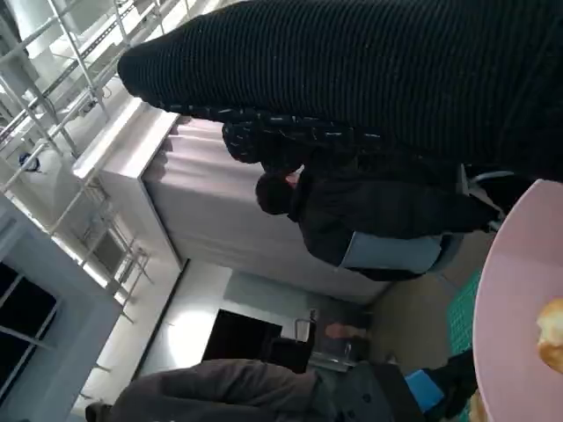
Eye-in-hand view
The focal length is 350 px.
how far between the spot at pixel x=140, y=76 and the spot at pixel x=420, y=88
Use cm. 5.7
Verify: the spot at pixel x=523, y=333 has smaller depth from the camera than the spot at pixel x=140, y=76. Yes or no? no
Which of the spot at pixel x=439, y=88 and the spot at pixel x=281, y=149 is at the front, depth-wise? spot at pixel x=439, y=88
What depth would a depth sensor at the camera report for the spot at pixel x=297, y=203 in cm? 118.1
